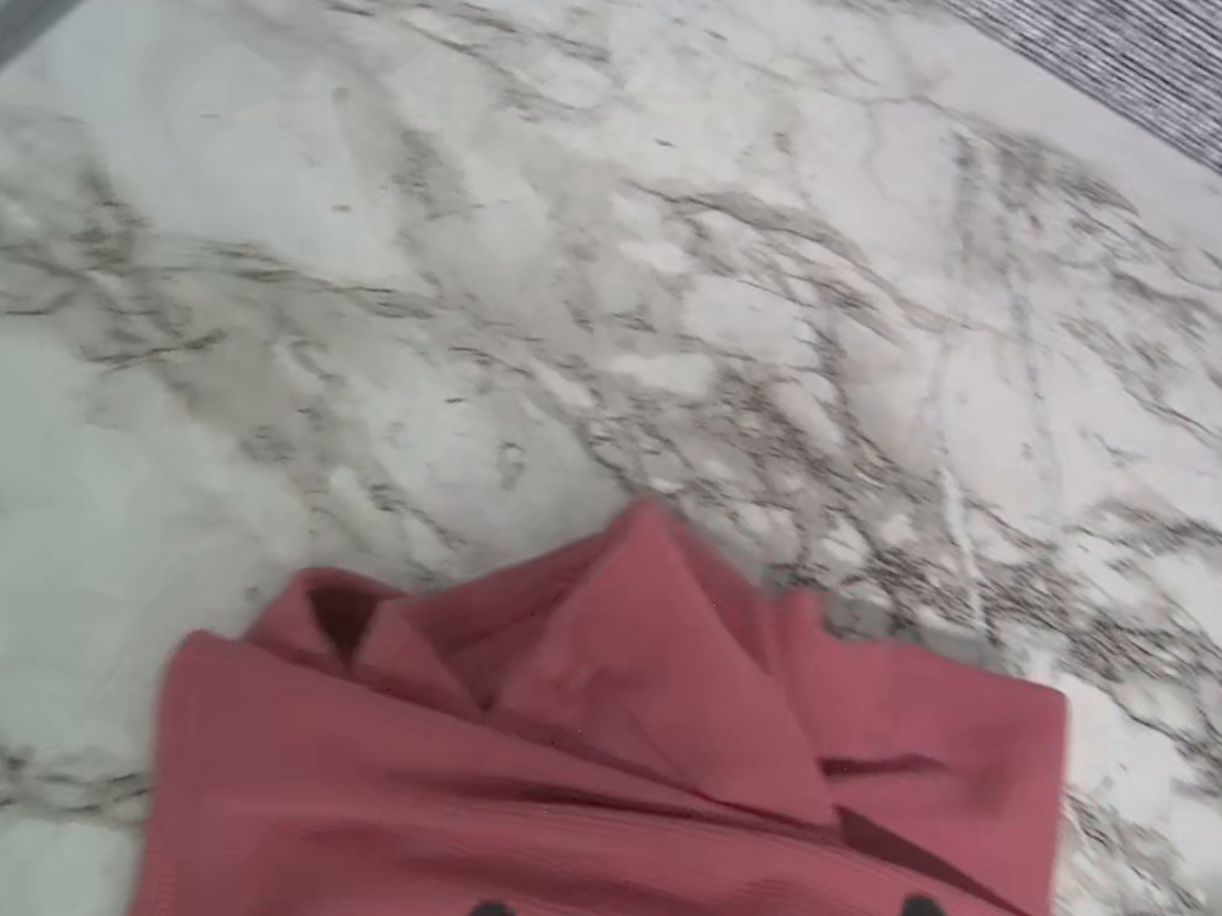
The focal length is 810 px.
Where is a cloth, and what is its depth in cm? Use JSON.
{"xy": [572, 827], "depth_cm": 18.8}
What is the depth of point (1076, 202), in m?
0.419
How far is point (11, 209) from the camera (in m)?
0.257
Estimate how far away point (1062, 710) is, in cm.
26.4
